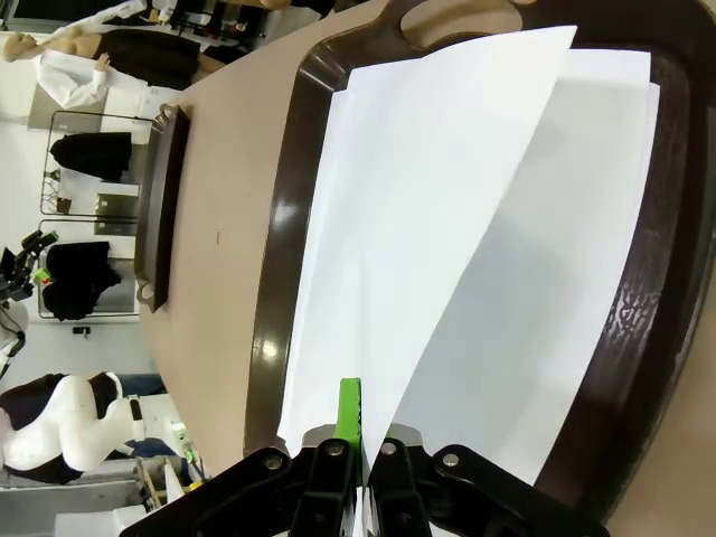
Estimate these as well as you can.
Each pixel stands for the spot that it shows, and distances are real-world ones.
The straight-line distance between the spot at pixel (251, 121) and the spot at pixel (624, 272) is 40.6 centimeters.
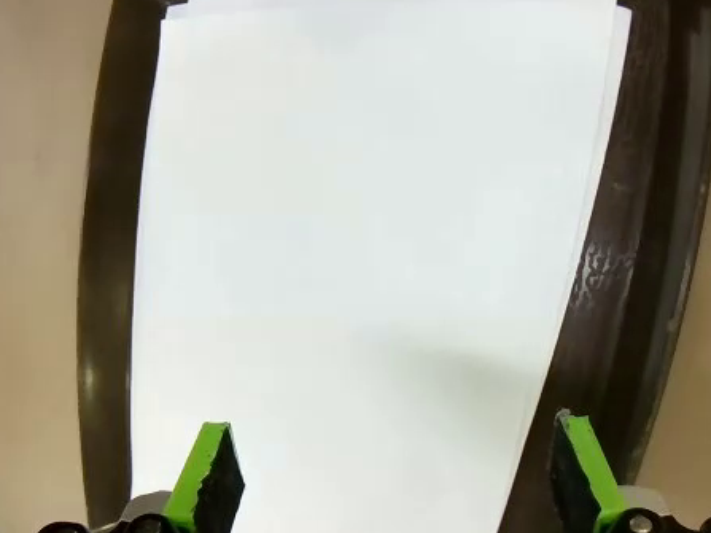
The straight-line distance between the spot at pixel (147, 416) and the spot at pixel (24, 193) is 20.2 centimeters.
